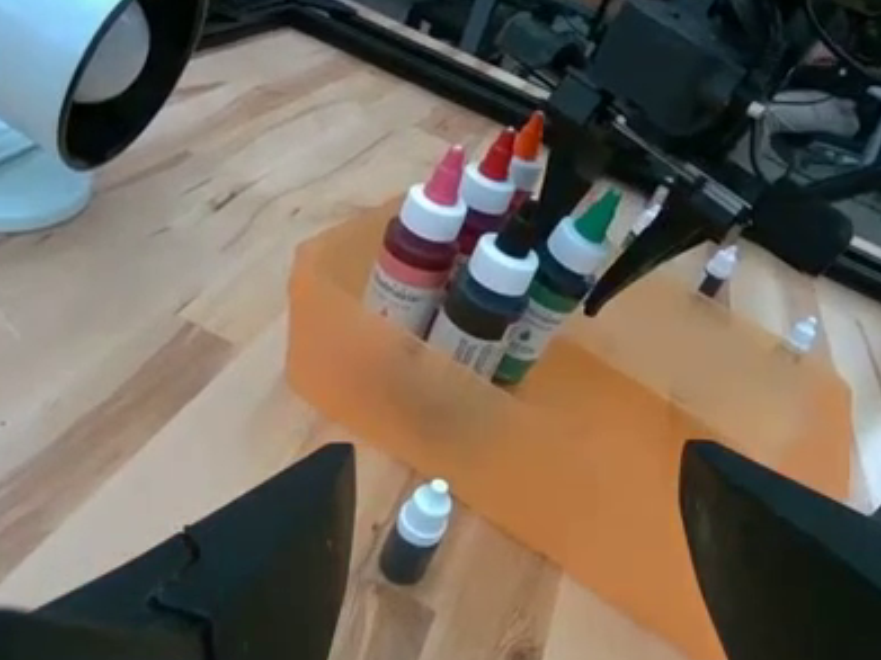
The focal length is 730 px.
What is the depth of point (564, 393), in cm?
43.8
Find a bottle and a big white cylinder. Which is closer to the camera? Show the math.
Bottle: at (399, 298), depth ≈ 34.7 cm
Big white cylinder: at (14, 5), depth ≈ 29.2 cm
Compare the depths: 29.2 < 34.7
Closer to the camera: big white cylinder
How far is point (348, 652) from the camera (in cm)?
26.3
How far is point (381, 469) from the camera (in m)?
0.338
